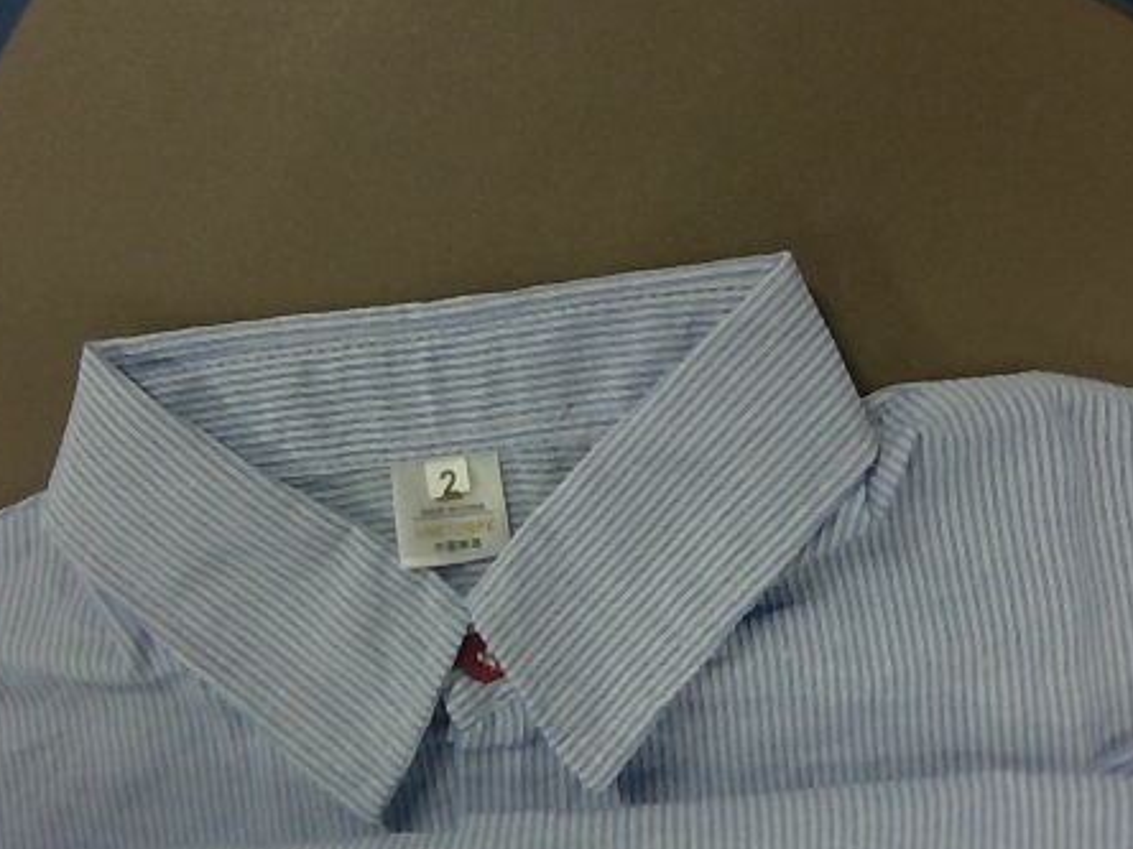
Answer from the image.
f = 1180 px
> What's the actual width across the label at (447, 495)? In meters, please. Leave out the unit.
0.025
